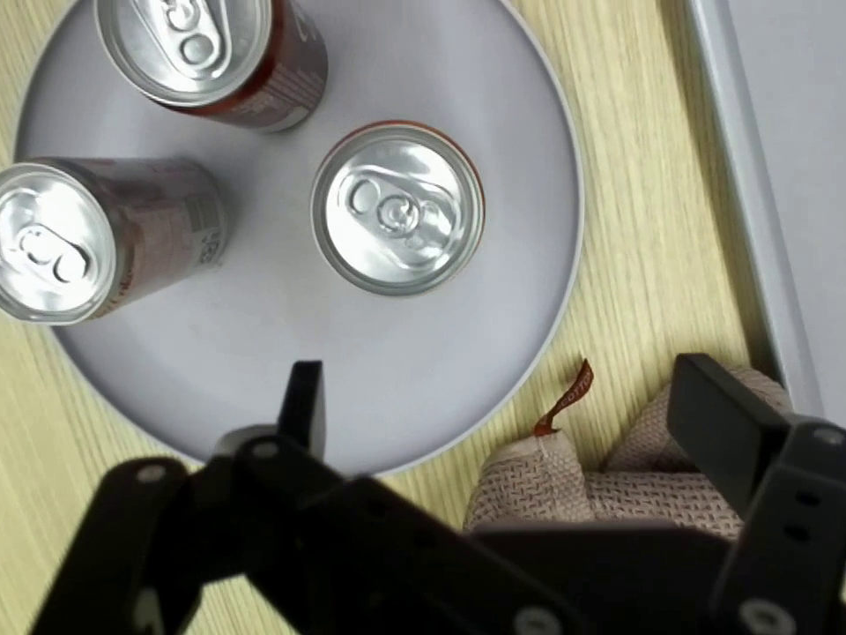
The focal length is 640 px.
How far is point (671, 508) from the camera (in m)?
0.28
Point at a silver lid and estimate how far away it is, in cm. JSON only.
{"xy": [396, 188], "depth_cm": 19.9}
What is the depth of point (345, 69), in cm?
29.1
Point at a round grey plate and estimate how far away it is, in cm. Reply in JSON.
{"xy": [184, 358], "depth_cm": 32.8}
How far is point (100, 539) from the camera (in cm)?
9.0
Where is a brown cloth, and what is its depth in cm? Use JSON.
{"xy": [537, 486], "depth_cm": 30.8}
